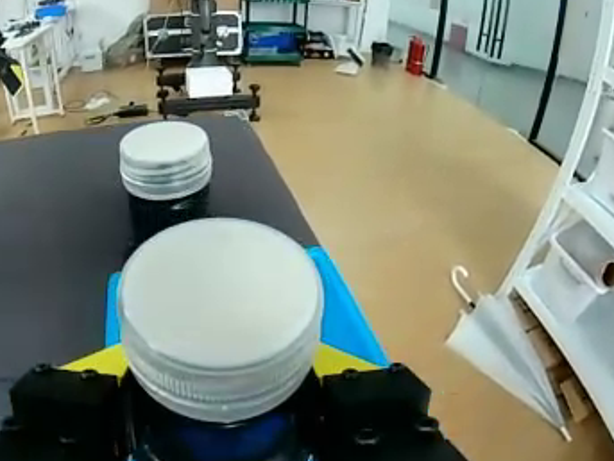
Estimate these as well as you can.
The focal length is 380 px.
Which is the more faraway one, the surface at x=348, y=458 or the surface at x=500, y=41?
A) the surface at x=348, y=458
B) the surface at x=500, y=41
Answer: B
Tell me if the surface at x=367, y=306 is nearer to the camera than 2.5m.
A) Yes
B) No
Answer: A
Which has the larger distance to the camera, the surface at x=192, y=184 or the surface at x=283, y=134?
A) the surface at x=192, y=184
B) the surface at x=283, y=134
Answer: B
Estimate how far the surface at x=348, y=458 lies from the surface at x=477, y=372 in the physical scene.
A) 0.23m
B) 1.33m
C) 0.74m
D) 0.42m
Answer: B
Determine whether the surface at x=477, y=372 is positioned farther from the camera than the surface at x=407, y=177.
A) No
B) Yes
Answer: A
